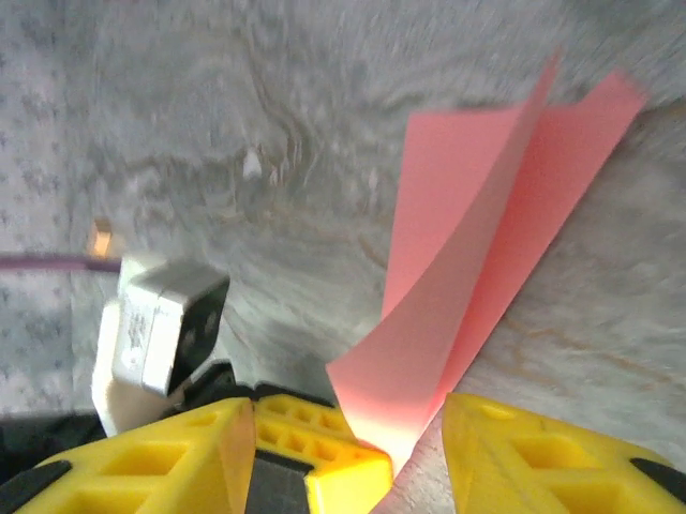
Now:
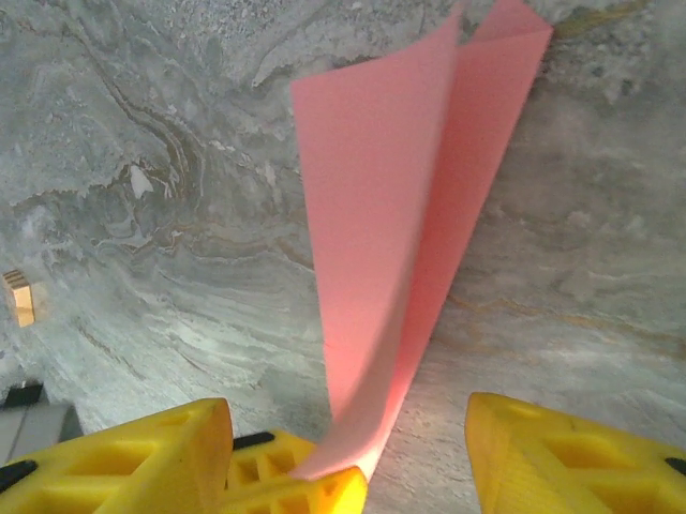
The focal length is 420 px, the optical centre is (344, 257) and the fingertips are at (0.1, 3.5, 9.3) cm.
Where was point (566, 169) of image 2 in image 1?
[641, 225]
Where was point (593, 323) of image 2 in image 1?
[634, 368]
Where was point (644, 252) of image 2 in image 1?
out of view
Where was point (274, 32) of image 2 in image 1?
[416, 66]
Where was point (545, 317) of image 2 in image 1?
[589, 354]
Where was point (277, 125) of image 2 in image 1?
[393, 141]
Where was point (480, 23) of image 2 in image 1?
[588, 92]
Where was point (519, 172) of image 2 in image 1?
[597, 220]
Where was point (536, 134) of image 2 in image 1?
[619, 190]
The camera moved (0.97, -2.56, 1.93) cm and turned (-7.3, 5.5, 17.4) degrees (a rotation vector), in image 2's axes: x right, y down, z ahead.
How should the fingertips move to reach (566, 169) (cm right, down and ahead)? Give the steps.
In image 1: (641, 225)
Lens distortion: small
Corrected for the turn = (641, 225) rotated by (7.3, -5.5, -17.4) degrees = (563, 95)
Parallax in y = 95 - 169 = -74 px
Pixels from centre = 95 - 257 = -162 px
Depth = (focal length · move down - pixels from centre · move ahead) / parallax = (420 · (-2.56) - (-162) · 1.93) / (-74) = (-1075.2 - (-312.66)) / (-74) = -762.54 / (-74) = 10.3 cm
Right of the camera = (x - centre x) · depth / focal length = (566 - 344) · 10.3 / 420 = 5.4 cm
Down from the camera = (y - centre y) · depth / focal length = (169 - 257) · 10.3 / 420 = -2.2 cm
From the fingertips = (right, down, depth) - fingertips = (5.4, -2.2, 10.3) - (0.1, 3.5, 9.3) = (5.3, -5.7, 1.0) cm
If I closed now, would that point be between the fingertips? no
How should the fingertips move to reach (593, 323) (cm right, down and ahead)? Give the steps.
In image 1: (634, 368)
Lens distortion: small
Corrected for the turn = (634, 368) rotated by (7.3, -5.5, -17.4) degrees = (586, 230)
Parallax in y = 230 - 323 = -93 px
Pixels from centre = 230 - 257 = -27 px
Depth = (focal length · move down - pixels from centre · move ahead) / parallax = (420 · (-2.56) - (-27) · 1.93) / (-93) = (-1075.2 - (-52.11)) / (-93) = -1023.09 / (-93) = 11.0 cm
Right of the camera = (x - centre x) · depth / focal length = (593 - 344) · 11.0 / 420 = 6.5 cm
Down from the camera = (y - centre y) · depth / focal length = (323 - 257) · 11.0 / 420 = 1.7 cm
From the fingertips = (right, down, depth) - fingertips = (6.5, 1.7, 11.0) - (0.1, 3.5, 9.3) = (6.4, -1.8, 1.7) cm
If I closed now, would that point be between the fingertips? no
